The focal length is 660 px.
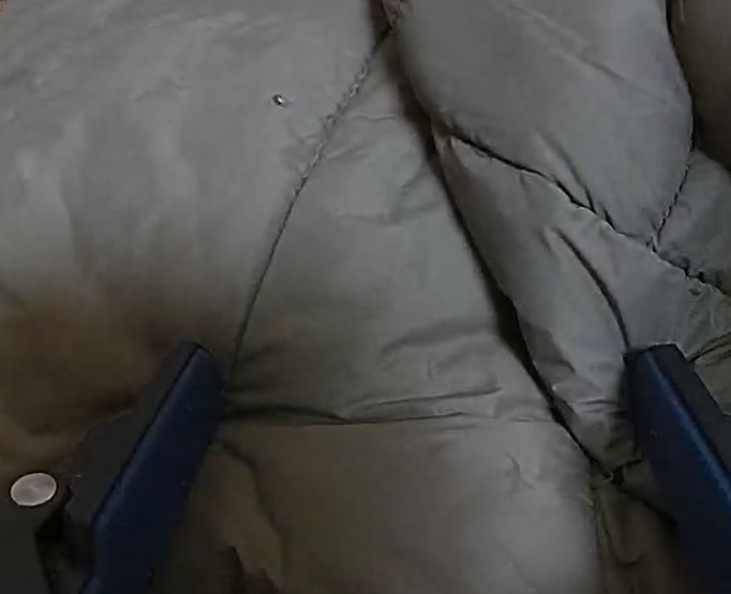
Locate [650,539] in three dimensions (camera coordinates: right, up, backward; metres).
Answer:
(0.043, -0.040, -0.092)

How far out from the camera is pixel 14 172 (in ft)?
0.41

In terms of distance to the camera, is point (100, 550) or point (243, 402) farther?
point (243, 402)

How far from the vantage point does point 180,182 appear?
119 mm

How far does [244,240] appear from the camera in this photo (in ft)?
0.38

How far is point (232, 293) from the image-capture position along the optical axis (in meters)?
0.11

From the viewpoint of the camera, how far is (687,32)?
0.12 metres

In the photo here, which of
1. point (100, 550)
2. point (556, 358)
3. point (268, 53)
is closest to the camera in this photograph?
point (100, 550)

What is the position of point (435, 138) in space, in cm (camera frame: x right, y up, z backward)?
(1.4, 3.1, -12.7)

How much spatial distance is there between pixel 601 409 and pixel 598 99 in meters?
0.06

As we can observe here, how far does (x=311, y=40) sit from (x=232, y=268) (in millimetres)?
62

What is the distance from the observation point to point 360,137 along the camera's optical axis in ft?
0.41

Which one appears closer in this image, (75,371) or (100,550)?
(100,550)

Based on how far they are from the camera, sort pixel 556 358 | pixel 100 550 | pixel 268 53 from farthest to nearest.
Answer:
1. pixel 268 53
2. pixel 556 358
3. pixel 100 550

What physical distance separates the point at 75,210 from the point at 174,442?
5.2 cm

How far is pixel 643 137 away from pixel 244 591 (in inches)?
4.26

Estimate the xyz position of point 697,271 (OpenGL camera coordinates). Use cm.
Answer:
(6.6, 0.3, -12.0)

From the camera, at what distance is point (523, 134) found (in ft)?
0.38

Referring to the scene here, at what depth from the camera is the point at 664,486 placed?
0.09 m

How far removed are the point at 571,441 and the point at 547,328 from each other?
0.064 ft

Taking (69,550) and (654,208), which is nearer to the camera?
(69,550)

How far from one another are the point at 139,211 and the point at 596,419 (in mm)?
88

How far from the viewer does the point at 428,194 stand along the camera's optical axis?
121 mm
